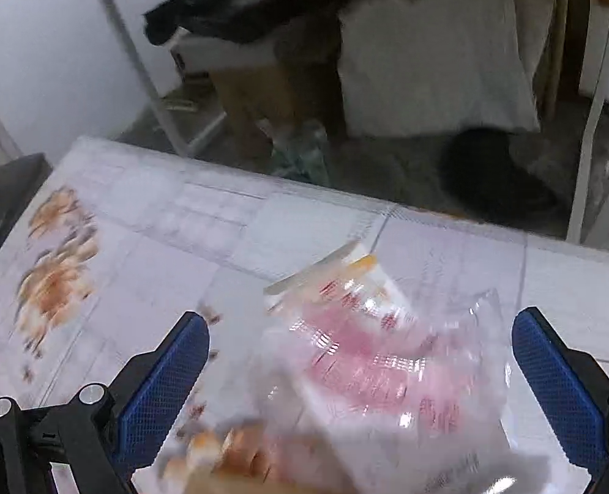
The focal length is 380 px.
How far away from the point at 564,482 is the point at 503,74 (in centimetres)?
93.9

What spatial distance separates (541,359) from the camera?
0.08 m

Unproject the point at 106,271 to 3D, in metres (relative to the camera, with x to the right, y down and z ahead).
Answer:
(-0.177, 0.025, 0.305)

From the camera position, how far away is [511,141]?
869 millimetres

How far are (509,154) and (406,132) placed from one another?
0.28 metres

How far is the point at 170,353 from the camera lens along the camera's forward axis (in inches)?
3.65

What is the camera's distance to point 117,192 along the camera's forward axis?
1.217 ft

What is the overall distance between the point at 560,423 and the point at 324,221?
0.22m

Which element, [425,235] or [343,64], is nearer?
[425,235]

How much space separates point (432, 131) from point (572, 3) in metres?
0.67

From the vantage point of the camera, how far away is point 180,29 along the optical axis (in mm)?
835

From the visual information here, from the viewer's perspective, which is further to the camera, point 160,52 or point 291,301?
point 160,52

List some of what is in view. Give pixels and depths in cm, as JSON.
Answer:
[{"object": "flowered tablecloth", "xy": [166, 224], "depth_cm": 31.7}]

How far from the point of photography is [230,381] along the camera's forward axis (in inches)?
8.68

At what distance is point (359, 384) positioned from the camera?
15.6cm

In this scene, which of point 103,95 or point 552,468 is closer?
point 552,468

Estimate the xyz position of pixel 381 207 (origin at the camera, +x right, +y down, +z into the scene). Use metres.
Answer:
(0.055, -0.028, 0.267)

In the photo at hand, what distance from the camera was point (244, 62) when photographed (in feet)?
2.53
